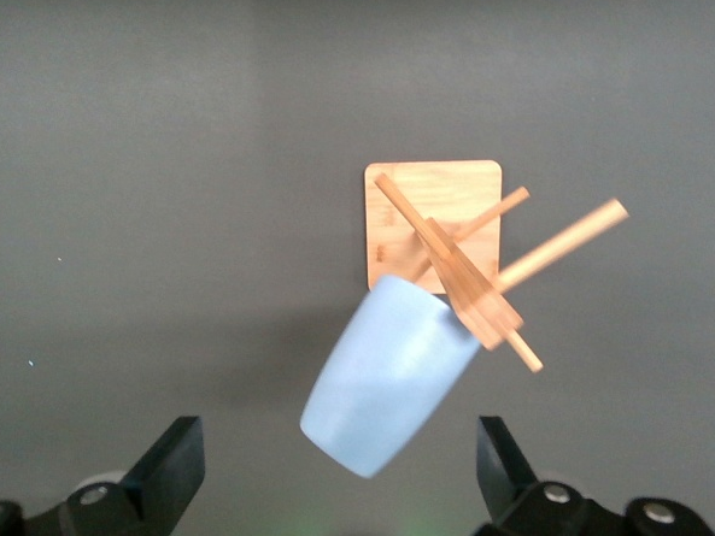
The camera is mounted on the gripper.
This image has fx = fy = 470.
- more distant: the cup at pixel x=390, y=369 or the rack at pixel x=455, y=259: the rack
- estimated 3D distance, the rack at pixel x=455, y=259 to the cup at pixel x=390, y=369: 108 millimeters
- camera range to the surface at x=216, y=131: 559 millimeters
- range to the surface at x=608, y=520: 103 millimeters
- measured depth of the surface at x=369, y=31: 527 millimeters
